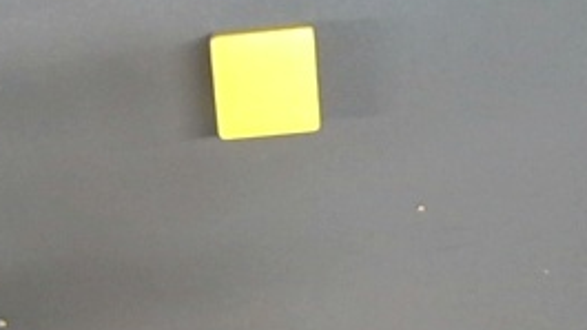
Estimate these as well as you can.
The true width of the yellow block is 0.048 meters.
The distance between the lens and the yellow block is 0.405 meters.
